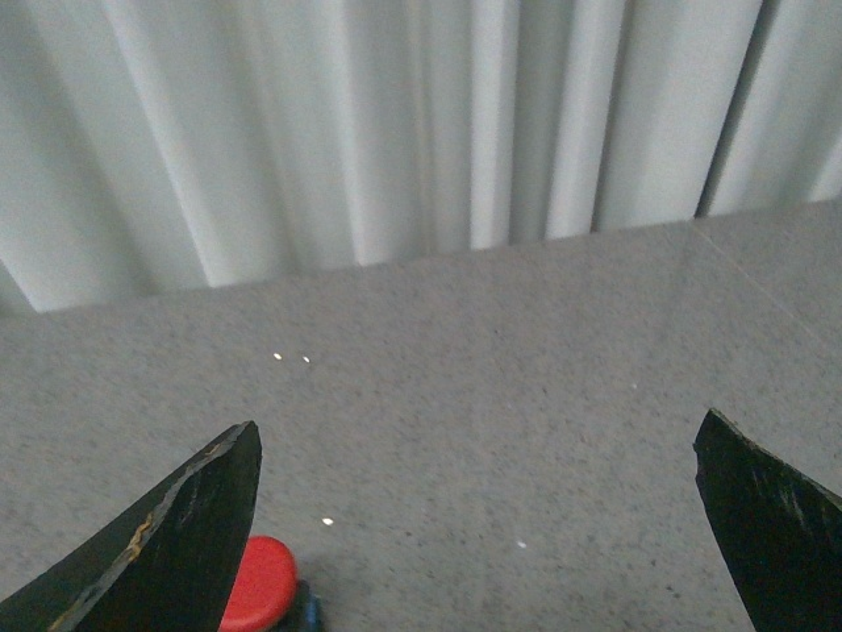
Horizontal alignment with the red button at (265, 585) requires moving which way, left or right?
left

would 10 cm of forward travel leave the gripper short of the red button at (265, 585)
no

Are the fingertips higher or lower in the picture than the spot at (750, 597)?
higher

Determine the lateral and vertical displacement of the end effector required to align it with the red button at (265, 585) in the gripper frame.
left by 6.8 cm, down by 11.7 cm

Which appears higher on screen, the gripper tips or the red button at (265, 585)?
the gripper tips

